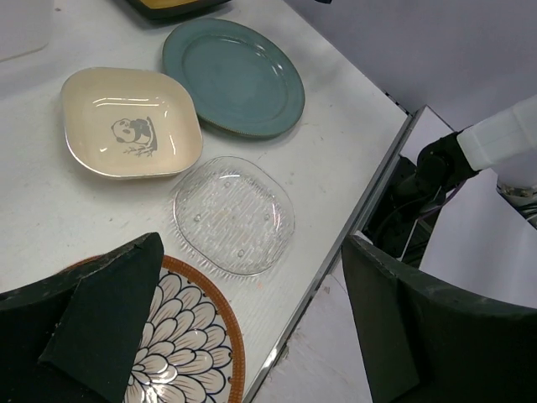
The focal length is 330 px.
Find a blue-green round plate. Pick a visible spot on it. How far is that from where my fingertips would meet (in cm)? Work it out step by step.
Where the fingertips would meet: at (250, 241), depth ≈ 14.9 cm
Blue-green round plate: at (245, 87), depth ≈ 50.3 cm
Forward = object depth - fingertip depth = 50.3 - 14.9 = 35.4 cm
Right of the fingertips ≈ -2.0 cm
Down from the fingertips ≈ -19.6 cm
Distance = √(forward² + right² + down²) = √(35.4² + (-2.0)² + (-19.6)²) = 40.5 cm
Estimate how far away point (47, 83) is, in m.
0.38
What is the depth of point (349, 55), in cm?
70.0
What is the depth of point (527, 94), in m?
0.59
